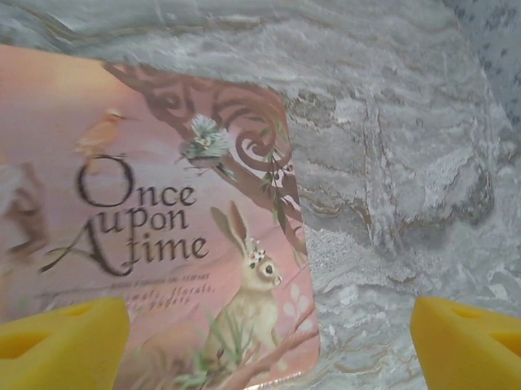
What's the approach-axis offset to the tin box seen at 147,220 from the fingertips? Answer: 6.9 centimetres
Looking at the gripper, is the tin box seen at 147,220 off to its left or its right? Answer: left
